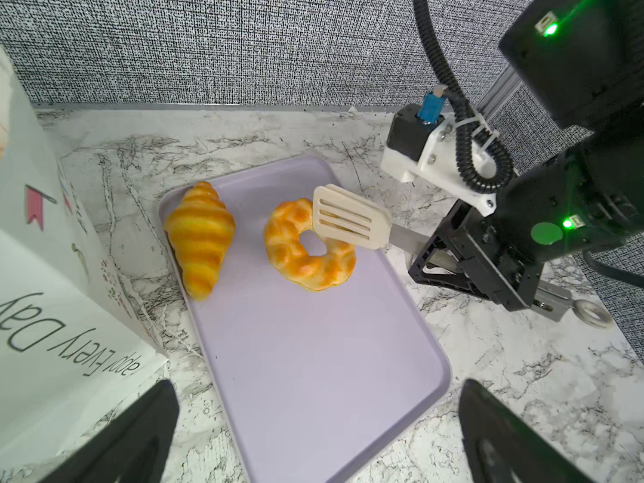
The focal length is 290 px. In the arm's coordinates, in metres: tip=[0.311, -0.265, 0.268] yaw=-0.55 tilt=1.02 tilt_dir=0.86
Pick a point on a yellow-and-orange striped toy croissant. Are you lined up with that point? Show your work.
Yellow-and-orange striped toy croissant: pixel (200, 238)
Going straight down, the gripper lands at: (253, 409)
Offset right in the picture ≈ -0.080 m
Offset up in the picture ≈ 0.161 m
Picture right, in the arm's axes = (cos(yaw), sin(yaw)) = (cos(-0.55), sin(-0.55)) = (0.853, -0.523)
Picture up, in the arm's axes = (-sin(yaw), cos(yaw)) = (0.523, 0.853)
Move = offset right · picture right + offset up · picture up = -0.080 · (0.853, -0.523) + 0.161 · (0.523, 0.853) = (0.016, 0.179) m
Target = tip + move = (0.311, -0.265) + (0.016, 0.179) = (0.327, -0.086) m
Distance to move = √(0.016² + 0.179²) = 0.180 m
Lined up (within 0.02 m)? 0.180 ≥ 0.02, so no
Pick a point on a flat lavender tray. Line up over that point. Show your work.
Flat lavender tray: pixel (314, 369)
Going straight down, the gripper lands at: (253, 409)
Offset right in the picture ≈ 0.069 m
Offset up in the picture ≈ 0.037 m
Picture right, in the arm's axes = (cos(yaw), sin(yaw)) = (cos(-0.55), sin(-0.55)) = (0.853, -0.523)
Picture up, in the arm's axes = (-sin(yaw), cos(yaw)) = (0.523, 0.853)
Move = offset right · picture right + offset up · picture up = 0.069 · (0.853, -0.523) + 0.037 · (0.523, 0.853) = (0.078, -0.005) m
Target = tip + move = (0.311, -0.265) + (0.078, -0.005) = (0.389, -0.270) m
Distance to move = √(0.078² + (-0.005)²) = 0.078 m
Lined up before the move (within 0.02 m)? 0.078 ≥ 0.02, so no
